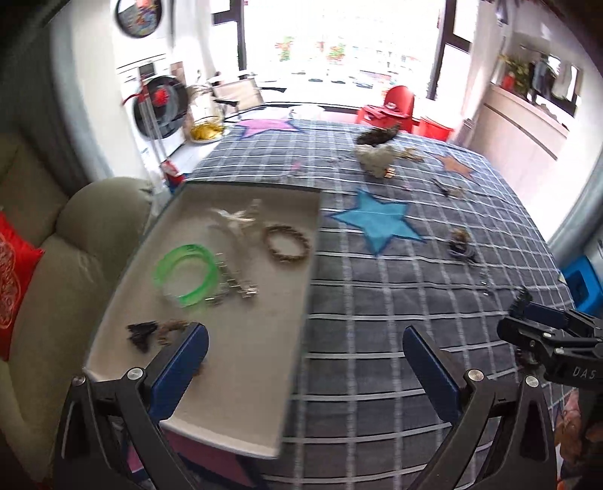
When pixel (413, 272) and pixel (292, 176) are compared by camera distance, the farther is pixel (292, 176).
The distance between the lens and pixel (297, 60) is 1501 mm.
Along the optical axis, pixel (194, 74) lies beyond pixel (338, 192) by 959 mm.
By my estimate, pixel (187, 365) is 81 mm from the camera.
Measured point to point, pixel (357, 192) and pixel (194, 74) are 1959 mm apart.
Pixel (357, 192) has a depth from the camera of 341 mm.
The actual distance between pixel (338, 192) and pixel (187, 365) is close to 311 mm.
